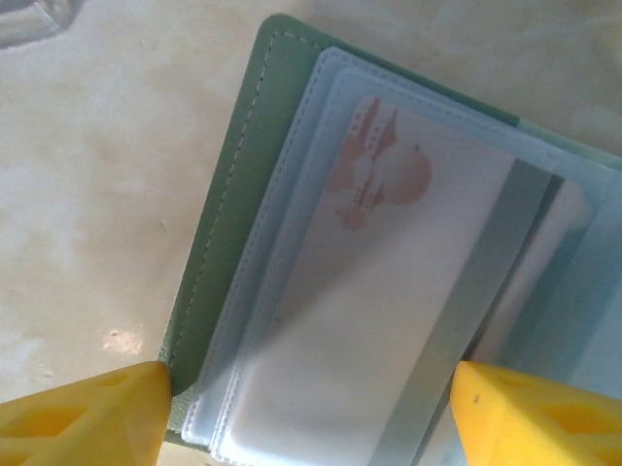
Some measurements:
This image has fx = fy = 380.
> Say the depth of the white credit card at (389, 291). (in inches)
Around 3.3 inches.
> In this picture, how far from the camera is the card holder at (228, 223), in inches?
Around 3.3 inches.
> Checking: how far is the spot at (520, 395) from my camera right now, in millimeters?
72 millimeters, roughly.
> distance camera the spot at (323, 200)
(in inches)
Estimated at 3.2 inches.
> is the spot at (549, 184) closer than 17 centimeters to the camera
yep
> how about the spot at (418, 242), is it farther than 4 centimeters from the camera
yep
